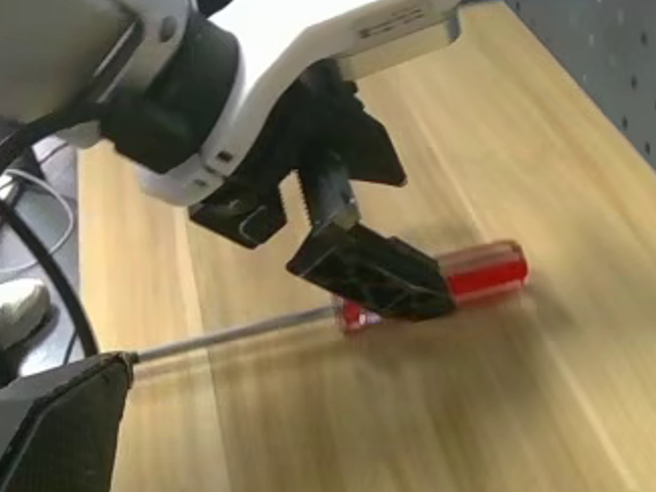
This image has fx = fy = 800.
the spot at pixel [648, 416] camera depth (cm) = 28
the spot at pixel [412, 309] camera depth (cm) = 32
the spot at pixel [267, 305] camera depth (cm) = 35
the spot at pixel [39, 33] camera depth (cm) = 22
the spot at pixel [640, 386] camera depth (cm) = 29
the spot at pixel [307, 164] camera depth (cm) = 28
